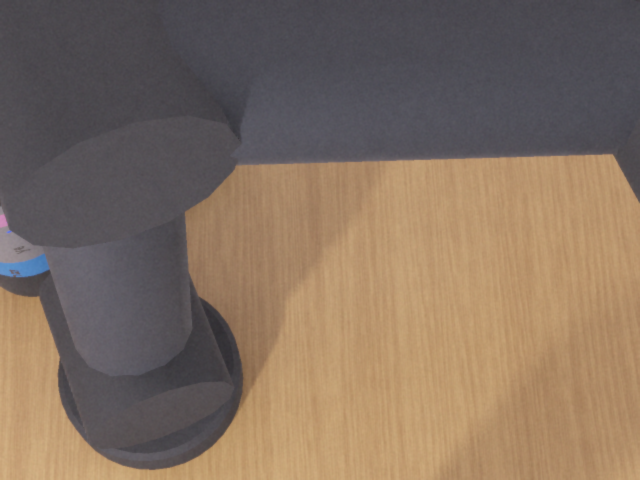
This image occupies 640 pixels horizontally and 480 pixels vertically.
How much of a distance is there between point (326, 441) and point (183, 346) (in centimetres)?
15.7

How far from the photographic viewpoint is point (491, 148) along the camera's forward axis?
492 mm

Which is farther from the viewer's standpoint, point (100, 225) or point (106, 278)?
point (106, 278)

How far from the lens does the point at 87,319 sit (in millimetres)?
639

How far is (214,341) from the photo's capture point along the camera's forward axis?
2.492 feet

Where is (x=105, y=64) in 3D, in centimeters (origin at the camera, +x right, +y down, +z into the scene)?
(-7.3, -6.0, 43.6)

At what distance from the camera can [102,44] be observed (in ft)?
1.440

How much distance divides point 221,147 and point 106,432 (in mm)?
313

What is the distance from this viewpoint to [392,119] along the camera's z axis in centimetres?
47.3

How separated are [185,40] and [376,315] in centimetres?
43.6

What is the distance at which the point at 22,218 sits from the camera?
1.502 feet

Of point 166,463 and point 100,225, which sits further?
point 166,463

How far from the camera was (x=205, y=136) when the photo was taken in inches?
17.98

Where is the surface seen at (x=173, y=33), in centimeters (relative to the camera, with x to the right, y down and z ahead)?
(-5.2, -7.4, 45.7)

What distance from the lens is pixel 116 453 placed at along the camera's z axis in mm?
799

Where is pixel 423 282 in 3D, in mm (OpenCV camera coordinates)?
(71, 29, 874)

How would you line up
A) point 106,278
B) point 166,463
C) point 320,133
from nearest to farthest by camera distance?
point 320,133 < point 106,278 < point 166,463

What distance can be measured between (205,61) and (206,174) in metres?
0.048

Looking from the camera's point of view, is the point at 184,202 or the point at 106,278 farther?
the point at 106,278

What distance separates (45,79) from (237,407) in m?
0.433

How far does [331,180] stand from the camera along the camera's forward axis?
2.965 feet

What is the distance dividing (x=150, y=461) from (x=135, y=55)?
0.414 meters

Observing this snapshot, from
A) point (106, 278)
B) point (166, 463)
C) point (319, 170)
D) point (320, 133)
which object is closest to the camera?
point (320, 133)
